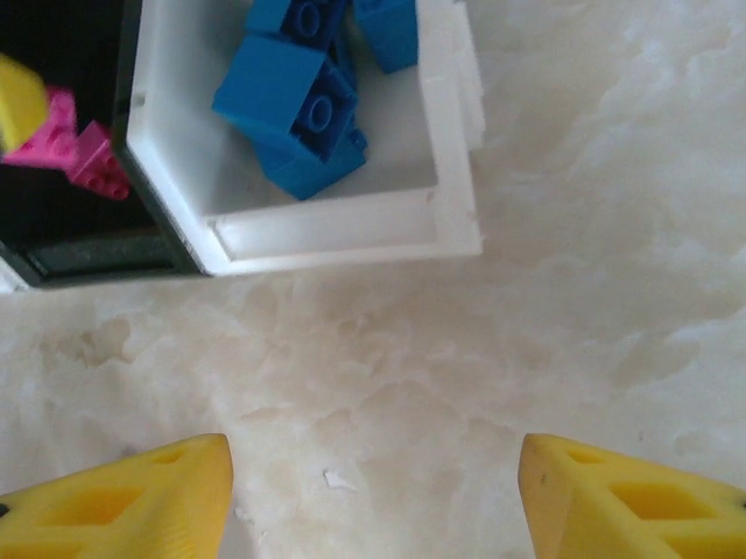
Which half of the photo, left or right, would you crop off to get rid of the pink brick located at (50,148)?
left
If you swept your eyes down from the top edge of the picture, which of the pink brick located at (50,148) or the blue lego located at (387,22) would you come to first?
the blue lego
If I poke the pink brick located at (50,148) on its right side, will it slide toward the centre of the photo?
no
